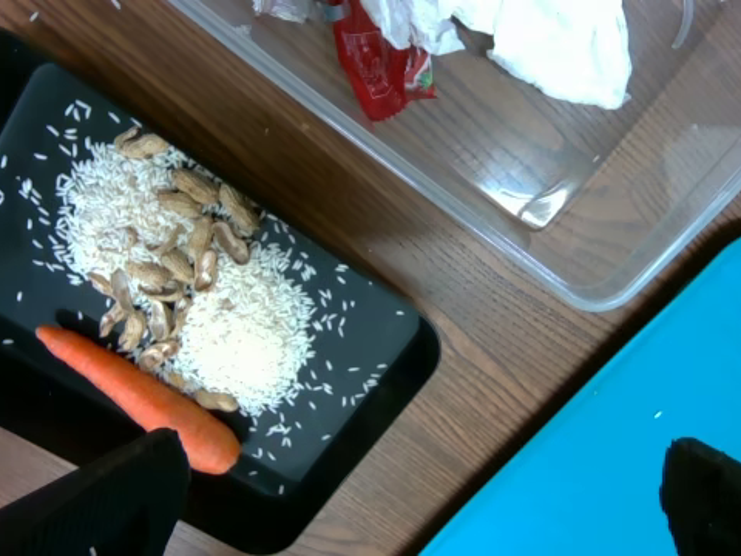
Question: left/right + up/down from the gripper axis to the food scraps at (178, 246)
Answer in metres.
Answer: 0.138 m to the left, 0.034 m down

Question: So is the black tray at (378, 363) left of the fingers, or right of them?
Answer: Left

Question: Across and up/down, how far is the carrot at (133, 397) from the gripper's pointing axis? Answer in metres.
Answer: 0.171 m to the left, 0.118 m down

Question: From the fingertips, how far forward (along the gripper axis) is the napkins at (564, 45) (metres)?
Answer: 0.208 m

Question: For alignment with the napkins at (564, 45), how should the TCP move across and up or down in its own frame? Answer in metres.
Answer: 0.070 m to the right, 0.067 m up

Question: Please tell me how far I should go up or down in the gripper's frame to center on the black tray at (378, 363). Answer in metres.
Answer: 0.112 m down

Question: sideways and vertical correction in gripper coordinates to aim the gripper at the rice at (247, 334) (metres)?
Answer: 0.106 m to the left, 0.088 m down

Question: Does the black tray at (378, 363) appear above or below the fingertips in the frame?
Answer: Above

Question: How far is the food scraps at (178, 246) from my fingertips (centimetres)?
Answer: 23.6 cm

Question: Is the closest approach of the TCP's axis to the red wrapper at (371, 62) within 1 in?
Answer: No

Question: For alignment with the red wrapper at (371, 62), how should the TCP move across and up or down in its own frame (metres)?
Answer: 0.025 m to the left, 0.060 m up

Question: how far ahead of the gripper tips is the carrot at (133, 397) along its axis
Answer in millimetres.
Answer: 159 mm

